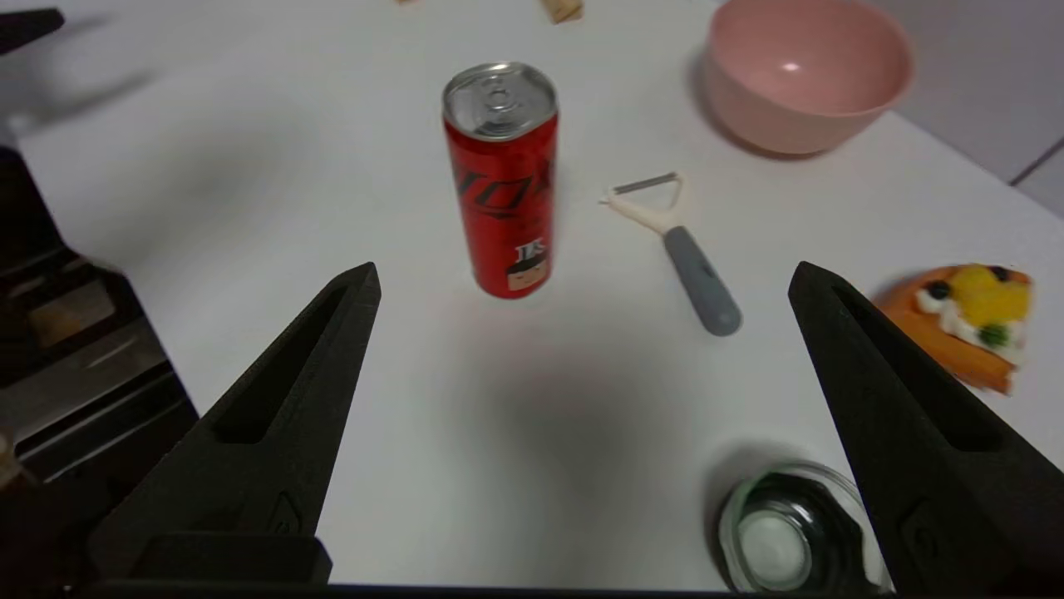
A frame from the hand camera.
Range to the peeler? It's 352 millimetres away.
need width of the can My estimate is 50 millimetres.
